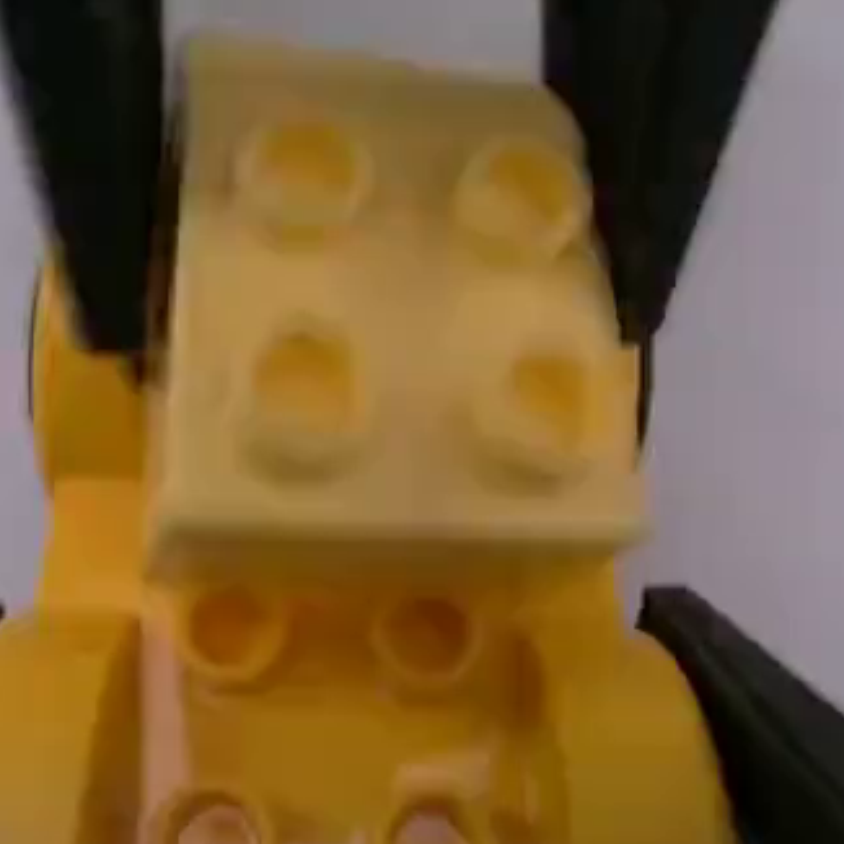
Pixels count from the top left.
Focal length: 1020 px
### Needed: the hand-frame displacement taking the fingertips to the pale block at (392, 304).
Right 0.004 m / up 0.037 m / back 0.001 m

